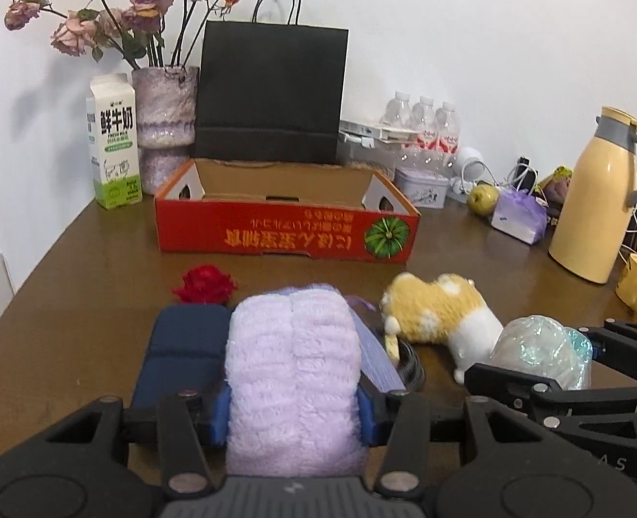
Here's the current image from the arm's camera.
* **measured depth of pixel (366,115):** 747 millimeters
* **pixel (501,72) vs pixel (157,155) depth delta:** 157 millimeters
* **range pixel (129,224) to pixel (501,72):** 898 millimeters
* **distance from camera to pixel (459,202):** 794 millimeters
* **pixel (313,386) vs pixel (129,224) closest:** pixel (313,386)
* **pixel (120,428) distance from viewpoint:** 76 millimeters
* **Euclidean pixel (157,155)–pixel (366,115):** 444 millimeters
